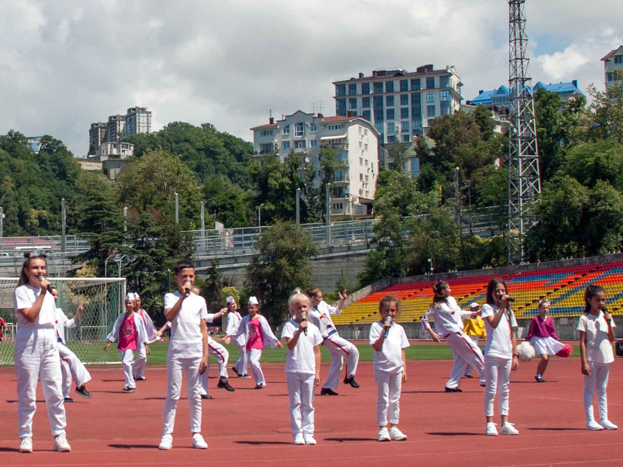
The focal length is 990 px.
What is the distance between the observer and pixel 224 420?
1533 centimetres

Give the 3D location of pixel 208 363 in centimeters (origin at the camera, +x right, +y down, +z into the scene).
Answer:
(-219, 275, 2090)

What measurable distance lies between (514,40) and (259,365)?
152ft

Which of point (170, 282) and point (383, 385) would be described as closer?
point (383, 385)

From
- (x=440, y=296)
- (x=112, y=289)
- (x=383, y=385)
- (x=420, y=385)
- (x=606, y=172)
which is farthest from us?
(x=606, y=172)

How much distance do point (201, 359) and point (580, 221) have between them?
5800 centimetres

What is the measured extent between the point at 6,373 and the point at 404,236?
163 feet

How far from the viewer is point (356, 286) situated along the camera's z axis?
7726 centimetres

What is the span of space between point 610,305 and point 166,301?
138ft

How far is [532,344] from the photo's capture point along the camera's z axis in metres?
23.0

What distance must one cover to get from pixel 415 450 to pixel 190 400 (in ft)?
8.82

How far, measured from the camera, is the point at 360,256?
79.7 metres

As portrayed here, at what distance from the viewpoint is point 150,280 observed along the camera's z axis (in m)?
71.3

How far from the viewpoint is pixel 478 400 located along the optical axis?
753 inches

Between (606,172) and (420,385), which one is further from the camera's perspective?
(606,172)

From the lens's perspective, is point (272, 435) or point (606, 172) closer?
point (272, 435)

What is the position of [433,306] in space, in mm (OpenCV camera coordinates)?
(1794, 1122, 15894)

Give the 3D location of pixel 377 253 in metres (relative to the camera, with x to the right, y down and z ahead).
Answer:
(4.45, 1.45, 74.43)

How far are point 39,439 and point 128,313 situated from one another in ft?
27.9

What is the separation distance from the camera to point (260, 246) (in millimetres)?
70659

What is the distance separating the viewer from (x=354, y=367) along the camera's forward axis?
20568 millimetres

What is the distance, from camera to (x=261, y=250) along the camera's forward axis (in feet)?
230

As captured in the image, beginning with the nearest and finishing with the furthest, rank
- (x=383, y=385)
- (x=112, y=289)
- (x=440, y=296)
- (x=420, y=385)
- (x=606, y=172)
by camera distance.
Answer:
(x=383, y=385) → (x=440, y=296) → (x=420, y=385) → (x=112, y=289) → (x=606, y=172)
